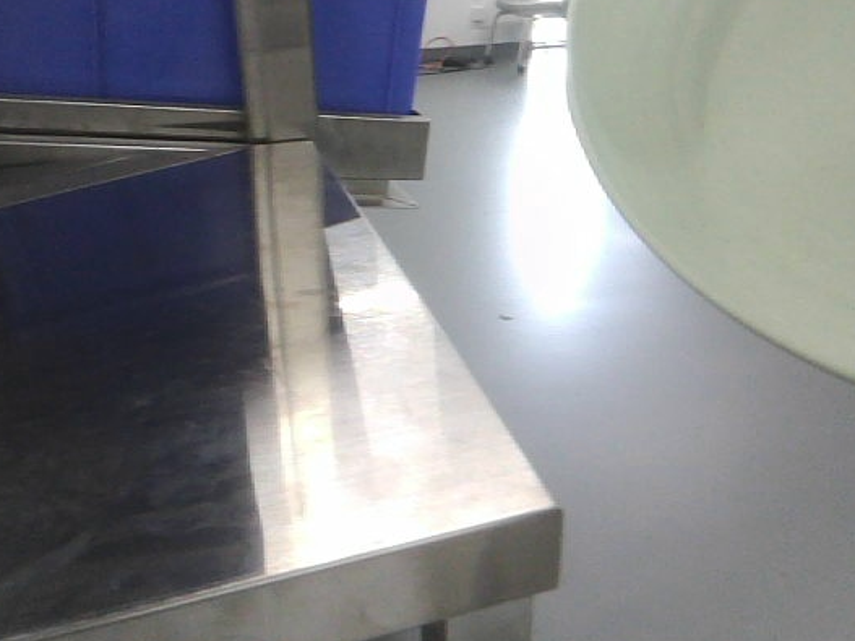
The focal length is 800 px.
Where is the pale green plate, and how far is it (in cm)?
(745, 59), 24.1 cm
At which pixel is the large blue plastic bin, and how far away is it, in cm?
(12, 7), 73.2 cm
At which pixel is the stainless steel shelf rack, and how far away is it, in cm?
(8, 151), 71.7 cm
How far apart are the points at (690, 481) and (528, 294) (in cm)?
86.2
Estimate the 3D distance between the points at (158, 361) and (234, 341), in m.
0.038
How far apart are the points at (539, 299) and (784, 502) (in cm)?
90.7
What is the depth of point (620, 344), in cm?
193.5
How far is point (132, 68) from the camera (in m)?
0.782
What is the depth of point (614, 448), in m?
1.574
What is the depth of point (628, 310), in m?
2.064
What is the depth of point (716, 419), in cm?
166.6
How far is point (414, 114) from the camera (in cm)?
87.1
